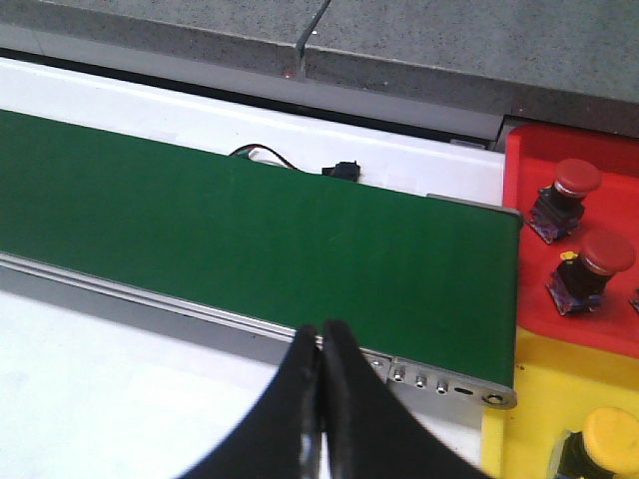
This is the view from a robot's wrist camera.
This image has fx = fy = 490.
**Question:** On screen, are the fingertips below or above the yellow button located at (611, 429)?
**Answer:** Above.

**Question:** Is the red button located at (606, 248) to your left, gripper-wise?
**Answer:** No.

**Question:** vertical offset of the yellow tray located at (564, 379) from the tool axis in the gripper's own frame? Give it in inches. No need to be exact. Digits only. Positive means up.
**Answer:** -7

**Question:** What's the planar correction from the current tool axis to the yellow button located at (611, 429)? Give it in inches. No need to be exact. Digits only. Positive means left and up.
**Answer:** -7, -5

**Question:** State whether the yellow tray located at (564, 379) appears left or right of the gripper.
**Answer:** right

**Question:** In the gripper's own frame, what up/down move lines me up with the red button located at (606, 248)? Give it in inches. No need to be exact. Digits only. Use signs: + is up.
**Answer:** -3

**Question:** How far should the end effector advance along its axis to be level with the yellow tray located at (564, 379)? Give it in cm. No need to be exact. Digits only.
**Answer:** 22

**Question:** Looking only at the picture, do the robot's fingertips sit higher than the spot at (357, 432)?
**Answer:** Yes.

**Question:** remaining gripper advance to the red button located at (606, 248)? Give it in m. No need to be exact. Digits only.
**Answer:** 0.24

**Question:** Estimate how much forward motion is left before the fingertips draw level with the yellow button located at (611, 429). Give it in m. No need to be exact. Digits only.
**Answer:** 0.13

